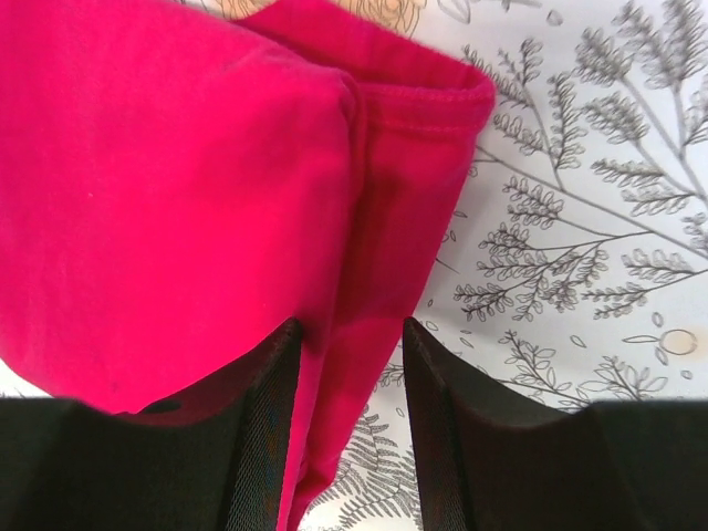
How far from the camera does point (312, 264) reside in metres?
0.149

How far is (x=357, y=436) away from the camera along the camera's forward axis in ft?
0.663

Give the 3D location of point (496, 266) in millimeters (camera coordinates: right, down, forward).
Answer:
(48, -1, 147)

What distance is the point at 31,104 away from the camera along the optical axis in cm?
17.8

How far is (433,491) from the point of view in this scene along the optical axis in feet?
0.285

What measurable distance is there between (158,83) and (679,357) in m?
0.195

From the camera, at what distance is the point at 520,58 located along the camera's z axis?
0.122 metres

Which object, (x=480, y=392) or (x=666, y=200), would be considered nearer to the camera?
(x=480, y=392)

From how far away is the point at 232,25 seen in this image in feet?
0.456

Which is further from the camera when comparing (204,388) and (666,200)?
(666,200)

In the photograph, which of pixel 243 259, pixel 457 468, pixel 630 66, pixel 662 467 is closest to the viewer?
pixel 662 467

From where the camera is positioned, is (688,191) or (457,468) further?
(688,191)

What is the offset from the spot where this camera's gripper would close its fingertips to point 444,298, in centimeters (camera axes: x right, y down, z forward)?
(3.4, -0.9, 0.9)

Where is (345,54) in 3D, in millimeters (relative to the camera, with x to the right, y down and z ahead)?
(-3, -67, 135)

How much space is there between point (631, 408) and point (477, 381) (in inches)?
2.26

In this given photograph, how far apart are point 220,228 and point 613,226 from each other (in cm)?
13.3

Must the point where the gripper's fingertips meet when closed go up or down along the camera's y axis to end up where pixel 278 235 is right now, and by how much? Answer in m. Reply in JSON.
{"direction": "up", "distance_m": 0.032}

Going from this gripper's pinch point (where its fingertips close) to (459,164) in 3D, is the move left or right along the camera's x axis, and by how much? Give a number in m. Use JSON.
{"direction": "right", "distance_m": 0.033}

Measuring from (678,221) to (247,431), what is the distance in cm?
12.6

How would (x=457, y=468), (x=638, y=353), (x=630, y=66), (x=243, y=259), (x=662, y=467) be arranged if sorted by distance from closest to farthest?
1. (x=662, y=467)
2. (x=457, y=468)
3. (x=630, y=66)
4. (x=638, y=353)
5. (x=243, y=259)

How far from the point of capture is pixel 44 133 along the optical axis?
0.181 m

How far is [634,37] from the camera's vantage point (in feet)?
0.362

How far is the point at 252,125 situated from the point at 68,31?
0.280 feet

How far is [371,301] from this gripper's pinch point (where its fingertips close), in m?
0.013

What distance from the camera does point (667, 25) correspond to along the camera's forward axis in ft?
0.351

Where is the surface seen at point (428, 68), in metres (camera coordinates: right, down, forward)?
(0.022, -0.059, 0.126)

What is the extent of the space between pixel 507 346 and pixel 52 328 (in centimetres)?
22.0
